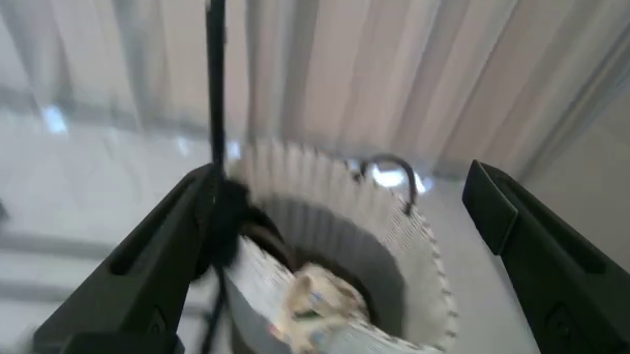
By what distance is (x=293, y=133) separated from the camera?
1398 mm

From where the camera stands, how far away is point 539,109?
4.337 feet

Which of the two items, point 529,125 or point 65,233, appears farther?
point 529,125

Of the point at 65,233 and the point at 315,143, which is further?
the point at 315,143

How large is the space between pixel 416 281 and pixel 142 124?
4.078ft

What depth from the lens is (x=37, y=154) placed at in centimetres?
119.6

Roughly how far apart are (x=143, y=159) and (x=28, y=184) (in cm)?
35.3

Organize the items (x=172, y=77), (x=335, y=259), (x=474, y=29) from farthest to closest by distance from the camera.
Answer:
(x=172, y=77) > (x=474, y=29) > (x=335, y=259)

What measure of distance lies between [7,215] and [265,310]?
3.105 ft

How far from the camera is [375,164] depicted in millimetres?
1454

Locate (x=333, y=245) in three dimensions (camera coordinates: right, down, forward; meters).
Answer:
(0.046, 0.174, 0.845)

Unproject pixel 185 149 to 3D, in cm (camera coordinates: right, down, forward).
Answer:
(-53.0, -11.1, 137.1)

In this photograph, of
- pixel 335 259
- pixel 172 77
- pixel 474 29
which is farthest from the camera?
pixel 172 77

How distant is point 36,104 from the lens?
1.38 meters

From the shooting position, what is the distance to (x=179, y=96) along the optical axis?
54.76 inches

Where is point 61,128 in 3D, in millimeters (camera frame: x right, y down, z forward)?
(-1013, -192, 1327)

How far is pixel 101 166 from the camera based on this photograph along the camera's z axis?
121.4 centimetres

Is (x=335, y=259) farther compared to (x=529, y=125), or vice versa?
(x=529, y=125)

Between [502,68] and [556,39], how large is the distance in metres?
0.19

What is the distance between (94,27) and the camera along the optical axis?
48.45 inches

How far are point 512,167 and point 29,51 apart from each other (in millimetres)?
2013

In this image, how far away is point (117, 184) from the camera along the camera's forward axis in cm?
115.7

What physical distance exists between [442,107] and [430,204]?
1.300 feet
